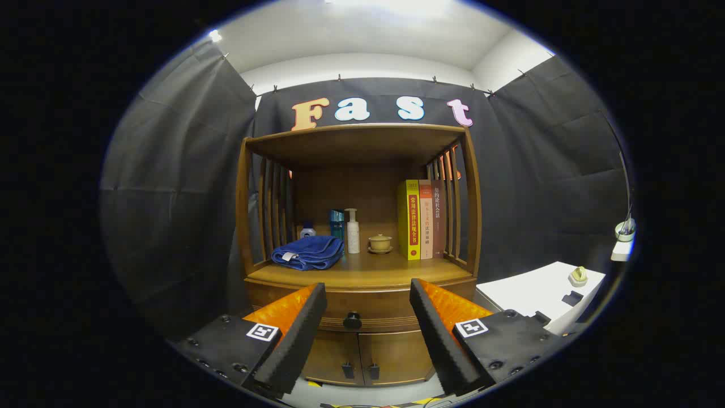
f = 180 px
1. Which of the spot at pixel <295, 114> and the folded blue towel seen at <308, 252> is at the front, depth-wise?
The folded blue towel seen at <308, 252>
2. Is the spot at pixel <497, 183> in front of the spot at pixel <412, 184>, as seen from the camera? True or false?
False
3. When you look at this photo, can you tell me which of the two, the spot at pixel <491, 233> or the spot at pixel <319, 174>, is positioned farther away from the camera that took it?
The spot at pixel <491, 233>
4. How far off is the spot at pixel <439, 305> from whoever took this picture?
0.091 m
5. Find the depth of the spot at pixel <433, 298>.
0.102 m
